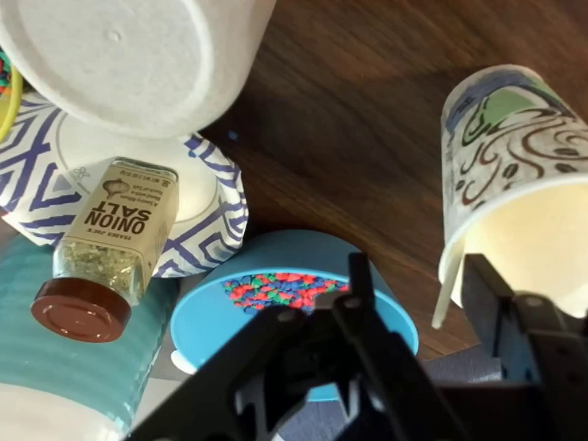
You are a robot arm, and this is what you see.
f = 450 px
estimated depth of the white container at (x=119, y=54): 14.1 centimetres.
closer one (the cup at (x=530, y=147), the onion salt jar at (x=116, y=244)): The cup.
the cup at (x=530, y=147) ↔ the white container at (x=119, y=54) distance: 14.5 centimetres.
